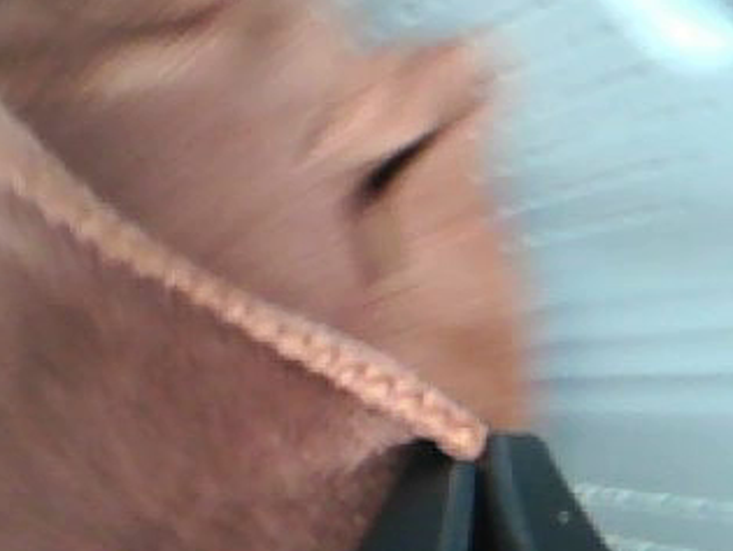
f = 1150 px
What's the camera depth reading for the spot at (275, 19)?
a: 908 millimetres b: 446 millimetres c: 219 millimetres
c

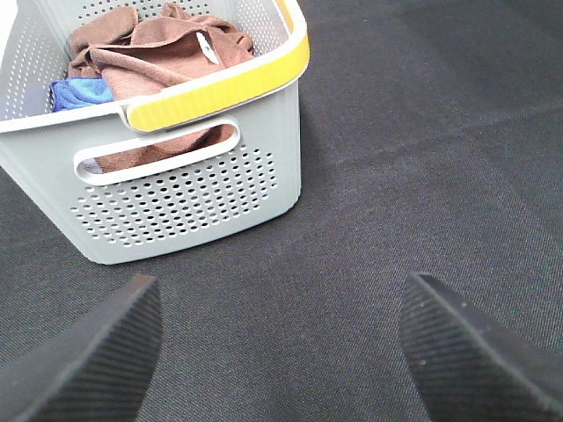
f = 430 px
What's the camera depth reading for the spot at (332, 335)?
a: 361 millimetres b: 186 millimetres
a

